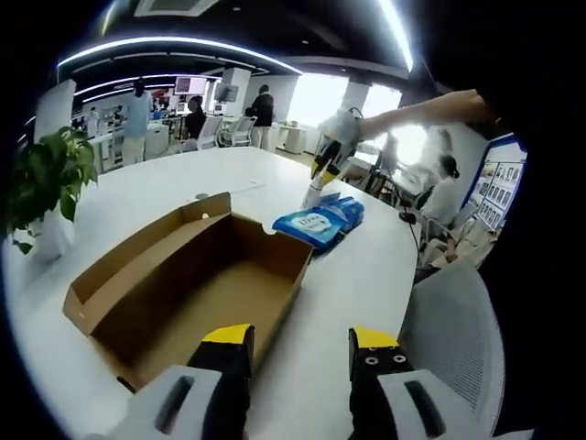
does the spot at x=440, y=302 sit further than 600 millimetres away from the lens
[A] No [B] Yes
[A] No
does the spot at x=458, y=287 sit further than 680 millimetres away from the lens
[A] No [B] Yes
[A] No
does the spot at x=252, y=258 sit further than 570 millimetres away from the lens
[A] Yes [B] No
[B] No
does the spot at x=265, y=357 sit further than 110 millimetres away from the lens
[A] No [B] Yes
[B] Yes
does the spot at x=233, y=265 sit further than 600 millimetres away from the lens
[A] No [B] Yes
[A] No
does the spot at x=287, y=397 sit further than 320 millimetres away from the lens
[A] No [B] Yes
[A] No
